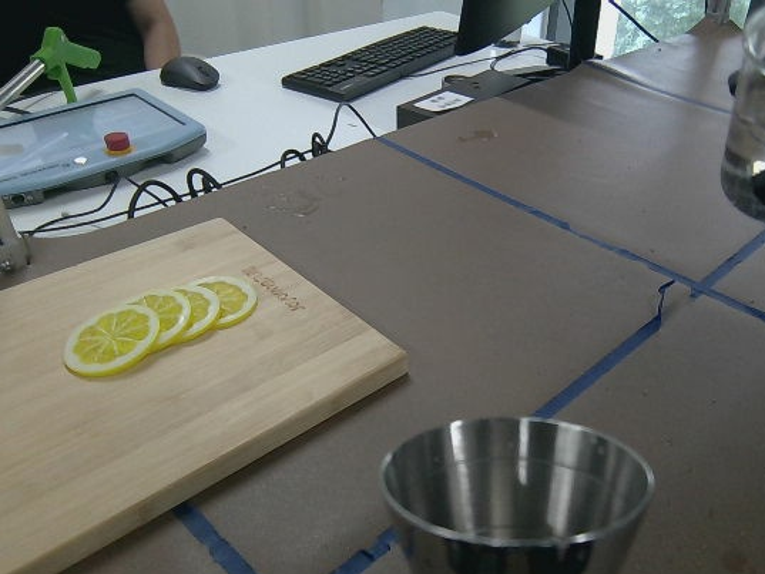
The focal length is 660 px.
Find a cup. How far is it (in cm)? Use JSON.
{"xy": [517, 512], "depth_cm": 14.9}
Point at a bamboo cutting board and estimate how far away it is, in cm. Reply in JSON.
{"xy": [106, 452], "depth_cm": 35.1}
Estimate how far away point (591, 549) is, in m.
0.10
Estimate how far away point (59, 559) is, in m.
0.31
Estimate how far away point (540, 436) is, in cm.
14.6
